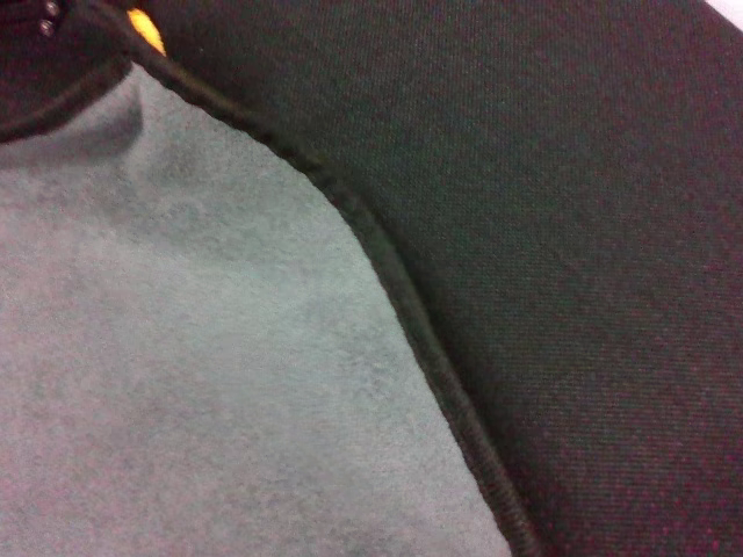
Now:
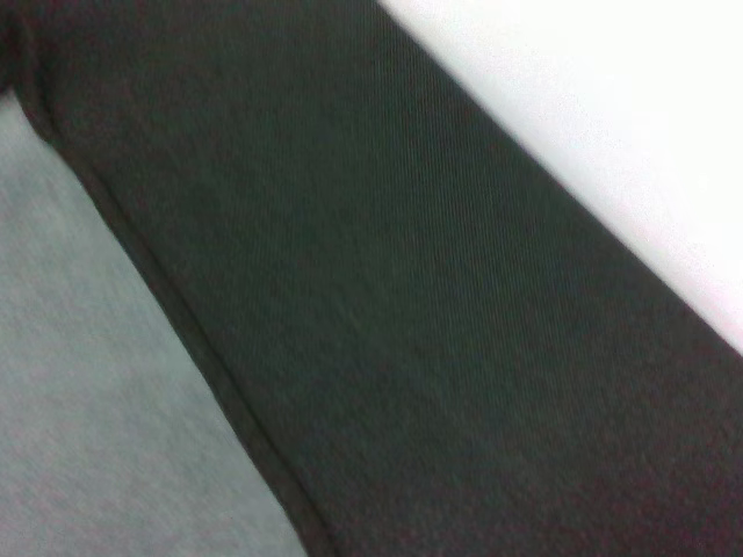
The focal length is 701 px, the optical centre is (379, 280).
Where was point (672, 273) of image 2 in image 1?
out of view
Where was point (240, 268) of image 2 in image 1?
[450, 212]
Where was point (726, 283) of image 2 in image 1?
out of view
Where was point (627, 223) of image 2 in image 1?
out of view
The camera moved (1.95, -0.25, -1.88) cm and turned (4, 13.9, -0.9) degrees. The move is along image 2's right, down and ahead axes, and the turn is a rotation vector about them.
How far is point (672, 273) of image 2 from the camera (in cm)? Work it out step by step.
In image 1: out of view, so can't triangulate
Depth ≈ 34.4 cm
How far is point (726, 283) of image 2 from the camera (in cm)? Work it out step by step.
In image 1: out of view, so can't triangulate
Depth ≈ 33.4 cm
